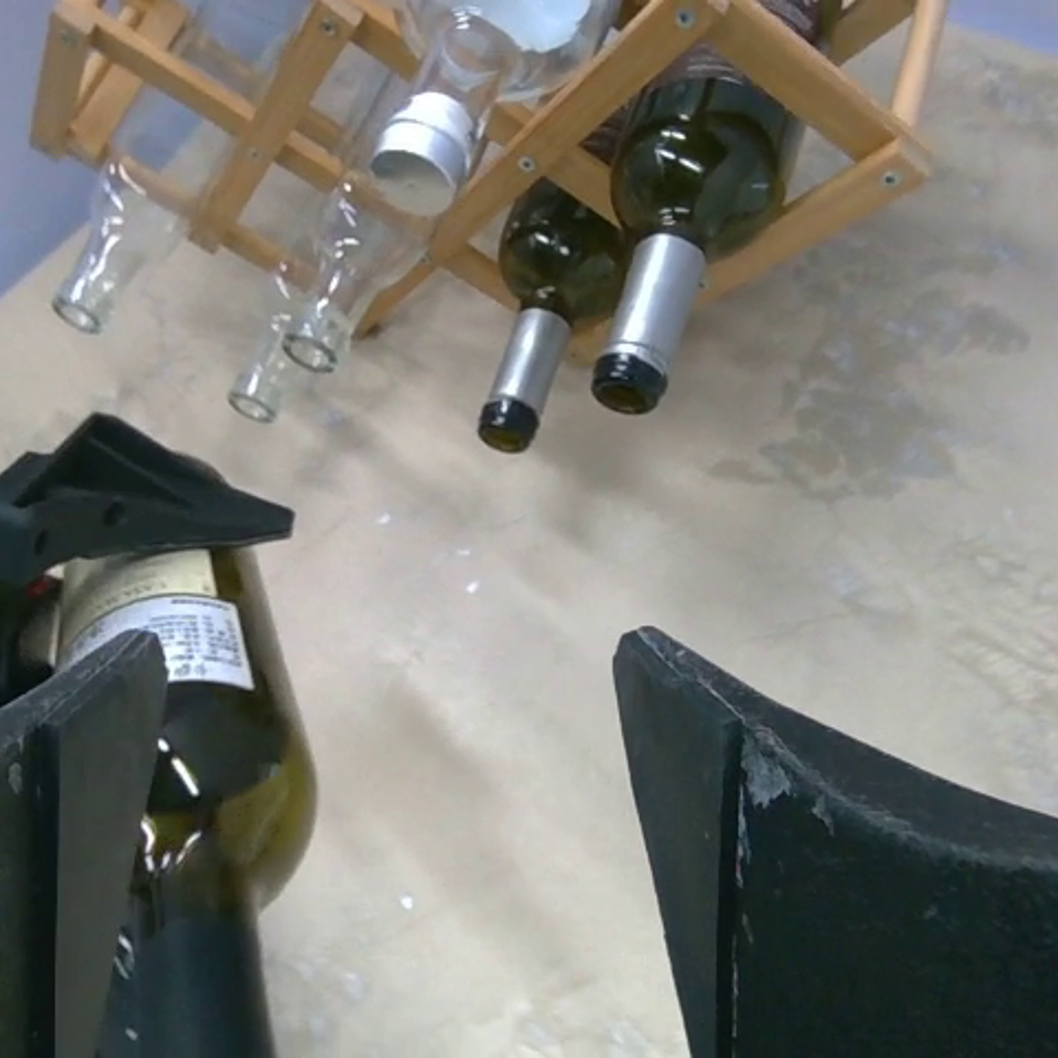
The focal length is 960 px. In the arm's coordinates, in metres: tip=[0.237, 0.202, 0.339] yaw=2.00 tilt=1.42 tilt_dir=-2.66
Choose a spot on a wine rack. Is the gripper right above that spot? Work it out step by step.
Wine rack: at (274, 137)
Where the gripper would land: (633, 931)
Error right in the image ≈ -0.115 m
Error up in the image ≈ 0.352 m
Image right, in the arm's axes = (cos(yaw), sin(yaw)) = (cos(2.00), sin(2.00)) = (-0.416, 0.909)
Image up, in the arm's axes = (-sin(yaw), cos(yaw)) = (-0.909, -0.416)
Move = error right × image right + error up × image up = -0.115 × (-0.416, 0.909) + 0.352 × (-0.909, -0.416) = (-0.272, -0.251) m
New position = tip + move = (0.237, 0.202) + (-0.272, -0.251) = (-0.035, -0.049) m
Distance to move = √((-0.272)² + (-0.251)²) = 0.370 m
Lined up (within 0.02 m)? 0.370 ≥ 0.02, so no
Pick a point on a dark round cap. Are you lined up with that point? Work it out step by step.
Dark round cap: at (631, 384)
Where the gripper would land: (633, 931)
Error right in the image ≈ 0.037 m
Error up in the image ≈ 0.170 m
Image right, in the arm's axes = (cos(yaw), sin(yaw)) = (cos(2.00), sin(2.00)) = (-0.416, 0.909)
Image up, in the arm's axes = (-sin(yaw), cos(yaw)) = (-0.909, -0.416)
Move = error right × image right + error up × image up = 0.037 × (-0.416, 0.909) + 0.170 × (-0.909, -0.416) = (-0.170, -0.037) m
New position = tip + move = (0.237, 0.202) + (-0.170, -0.037) = (0.067, 0.165) m
Distance to move = √((-0.170)² + (-0.037)²) = 0.174 m
Lined up (within 0.02 m)? 0.174 ≥ 0.02, so no
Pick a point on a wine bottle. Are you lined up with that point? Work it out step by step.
Wine bottle: at (228, 821)
Where the gripper would land: (633, 931)
Error right in the image ≈ -0.071 m
Error up in the image ≈ -0.004 m
Image right, in the arm's axes = (cos(yaw), sin(yaw)) = (cos(2.00), sin(2.00)) = (-0.416, 0.909)
Image up, in the arm's axes = (-sin(yaw), cos(yaw)) = (-0.909, -0.416)
Move = error right × image right + error up × image up = -0.071 × (-0.416, 0.909) + (-0.004) × (-0.909, -0.416) = (0.033, -0.063) m
New position = tip + move = (0.237, 0.202) + (0.033, -0.063) = (0.270, 0.139) m
Distance to move = √(0.033² + (-0.063)²) = 0.071 m
Lined up (within 0.02 m)? 0.071 ≥ 0.02, so no
